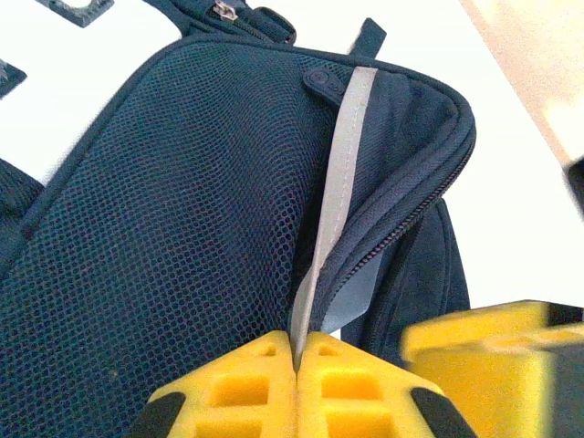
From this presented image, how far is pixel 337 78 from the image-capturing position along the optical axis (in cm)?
15.3

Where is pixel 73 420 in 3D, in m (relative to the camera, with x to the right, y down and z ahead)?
(-0.062, 0.057, 0.100)

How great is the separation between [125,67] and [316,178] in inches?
3.90

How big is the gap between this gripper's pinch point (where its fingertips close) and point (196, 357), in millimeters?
34

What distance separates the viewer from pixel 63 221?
0.390 ft

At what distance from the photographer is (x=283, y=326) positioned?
108 millimetres

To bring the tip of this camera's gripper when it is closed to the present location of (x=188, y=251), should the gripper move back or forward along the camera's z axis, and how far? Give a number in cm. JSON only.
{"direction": "forward", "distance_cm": 2.6}

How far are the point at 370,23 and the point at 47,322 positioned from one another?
1.111 ft

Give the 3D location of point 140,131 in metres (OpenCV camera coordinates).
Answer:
(-0.059, -0.033, 0.137)

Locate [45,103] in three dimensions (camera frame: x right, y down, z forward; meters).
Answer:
(-0.096, -0.044, 0.137)

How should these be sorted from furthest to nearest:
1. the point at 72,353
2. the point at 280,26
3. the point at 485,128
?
the point at 485,128, the point at 280,26, the point at 72,353

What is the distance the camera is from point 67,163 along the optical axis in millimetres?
128

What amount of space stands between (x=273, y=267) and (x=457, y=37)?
0.398 m

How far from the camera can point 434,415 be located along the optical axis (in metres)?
0.056

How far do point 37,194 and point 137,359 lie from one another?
0.067 metres

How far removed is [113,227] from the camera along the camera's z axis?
0.120m

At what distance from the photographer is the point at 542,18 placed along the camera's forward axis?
1.335 ft

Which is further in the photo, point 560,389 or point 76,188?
point 76,188

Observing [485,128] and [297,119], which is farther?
[485,128]

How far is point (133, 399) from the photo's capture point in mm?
102

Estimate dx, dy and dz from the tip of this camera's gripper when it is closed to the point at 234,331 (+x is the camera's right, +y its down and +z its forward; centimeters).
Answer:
(-1.9, 0.0, 1.6)

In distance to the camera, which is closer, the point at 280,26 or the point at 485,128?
the point at 280,26

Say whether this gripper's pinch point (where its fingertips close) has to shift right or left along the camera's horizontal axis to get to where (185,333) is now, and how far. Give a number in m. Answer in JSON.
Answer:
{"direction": "left", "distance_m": 0.034}

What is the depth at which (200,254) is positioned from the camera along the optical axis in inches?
4.74

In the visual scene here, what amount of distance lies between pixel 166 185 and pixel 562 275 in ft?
1.393

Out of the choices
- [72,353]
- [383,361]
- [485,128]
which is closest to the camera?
[383,361]

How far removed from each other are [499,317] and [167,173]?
154 millimetres
